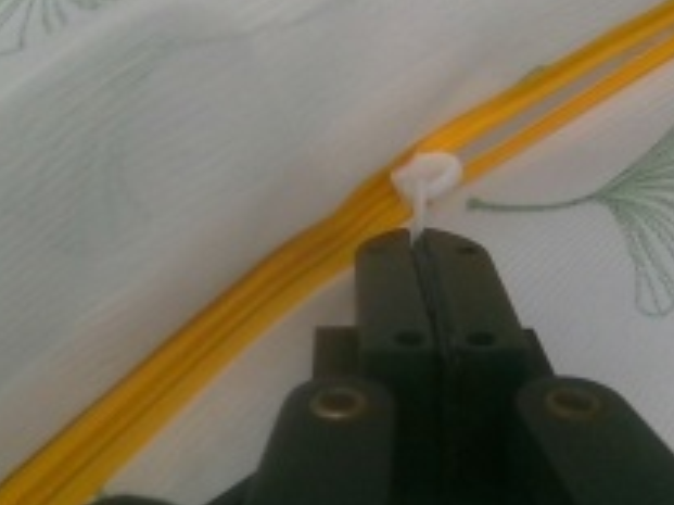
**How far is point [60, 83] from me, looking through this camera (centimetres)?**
approximately 10.2 centimetres

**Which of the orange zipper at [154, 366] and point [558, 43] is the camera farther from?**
point [558, 43]

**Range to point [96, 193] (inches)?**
approximately 3.9 inches

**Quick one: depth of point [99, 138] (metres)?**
approximately 0.100 metres

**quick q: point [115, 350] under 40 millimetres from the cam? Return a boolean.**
false

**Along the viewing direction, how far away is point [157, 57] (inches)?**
approximately 4.1 inches

